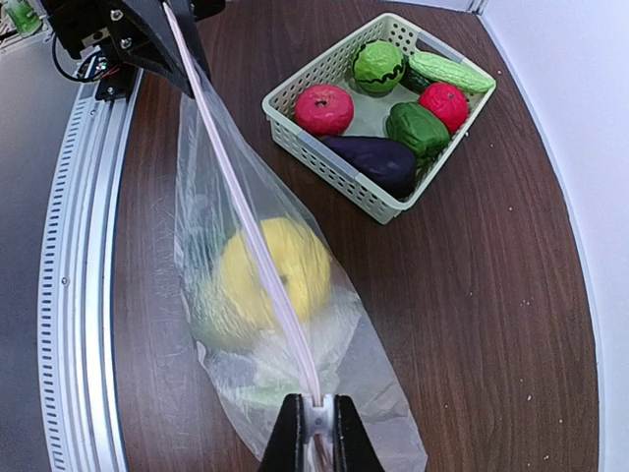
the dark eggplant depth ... 37.0 cm.
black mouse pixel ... No black mouse visible.
